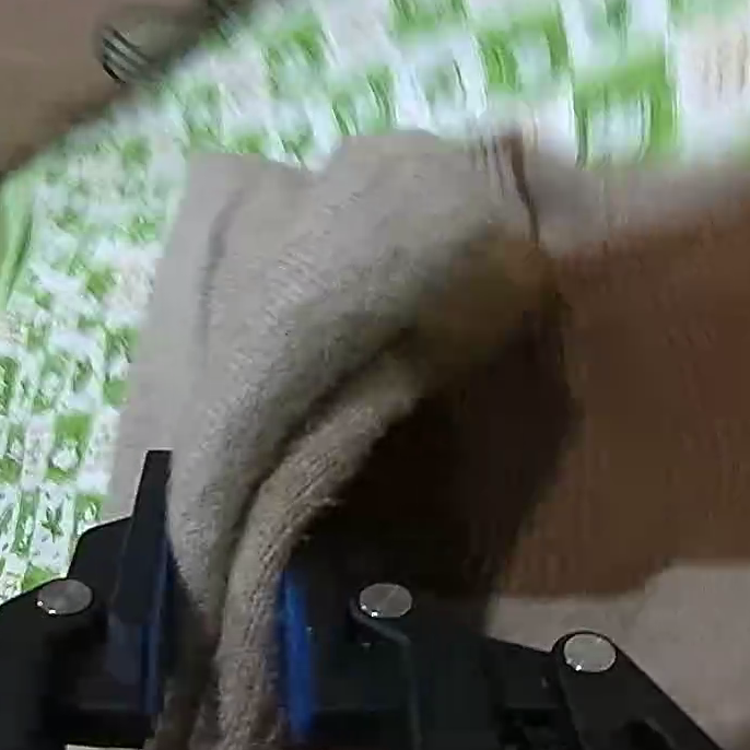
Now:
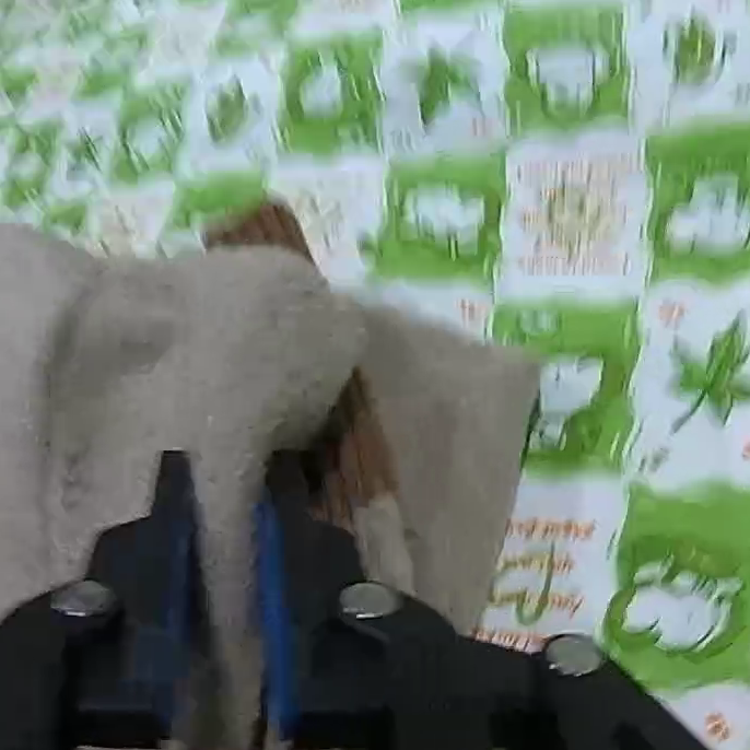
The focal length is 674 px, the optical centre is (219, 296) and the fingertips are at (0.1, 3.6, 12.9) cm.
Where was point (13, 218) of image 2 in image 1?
[112, 408]
